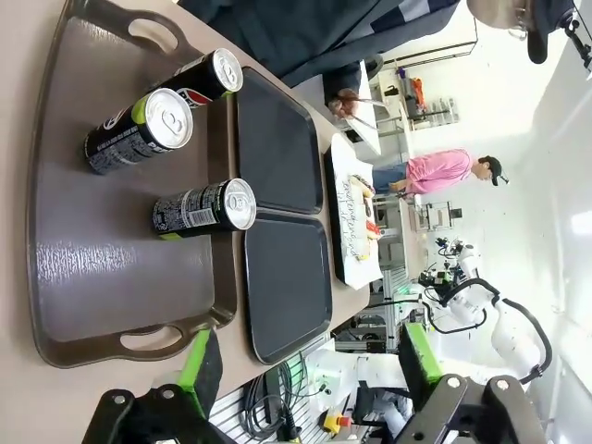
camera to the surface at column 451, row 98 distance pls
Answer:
155.7 inches
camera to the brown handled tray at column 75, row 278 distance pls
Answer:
10.6 inches
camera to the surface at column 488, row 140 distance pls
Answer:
149.3 inches
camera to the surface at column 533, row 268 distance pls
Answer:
139.3 inches
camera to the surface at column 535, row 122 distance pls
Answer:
129.9 inches
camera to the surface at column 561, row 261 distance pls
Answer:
112.4 inches
